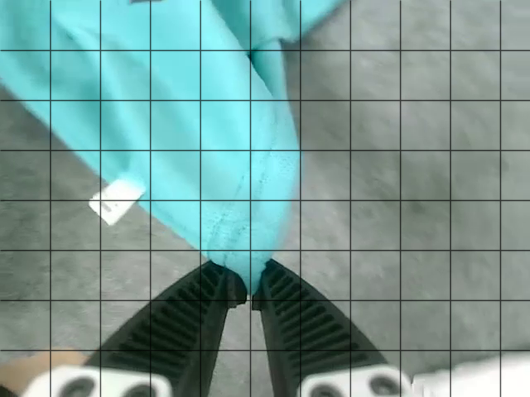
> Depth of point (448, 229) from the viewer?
Approximately 10.8in.
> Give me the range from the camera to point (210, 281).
Estimated at 4.6in.
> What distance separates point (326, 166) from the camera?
10.1in from the camera.
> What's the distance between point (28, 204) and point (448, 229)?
The distance is about 11.4in.
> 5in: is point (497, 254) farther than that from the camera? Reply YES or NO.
YES
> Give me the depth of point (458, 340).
Looks like 11.6in.
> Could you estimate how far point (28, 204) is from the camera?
Around 9.5in.
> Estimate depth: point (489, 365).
Looks like 11.1in.
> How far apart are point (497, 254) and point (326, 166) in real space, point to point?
Just about 5.9in.
